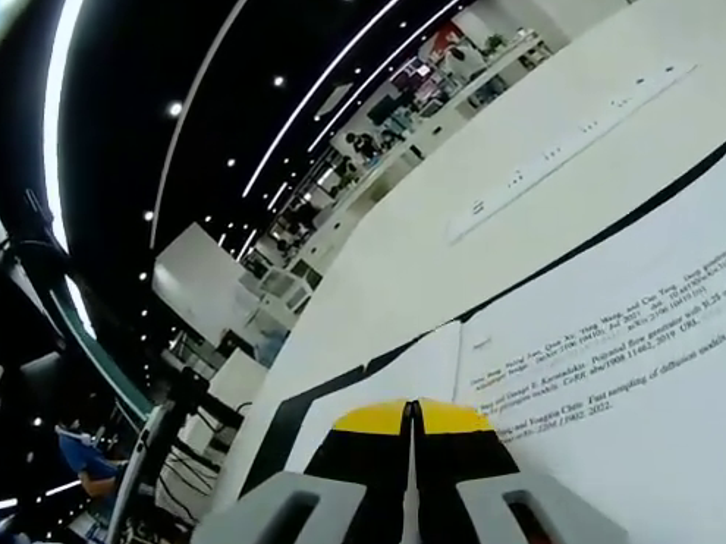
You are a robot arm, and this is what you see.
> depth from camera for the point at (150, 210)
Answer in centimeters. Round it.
331 centimeters
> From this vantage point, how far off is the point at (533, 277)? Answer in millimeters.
154 millimeters
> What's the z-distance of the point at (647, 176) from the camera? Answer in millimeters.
111 millimeters
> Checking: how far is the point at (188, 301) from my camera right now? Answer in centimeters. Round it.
413 centimeters
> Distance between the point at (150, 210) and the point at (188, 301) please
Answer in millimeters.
1474 millimeters
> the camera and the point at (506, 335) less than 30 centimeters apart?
yes
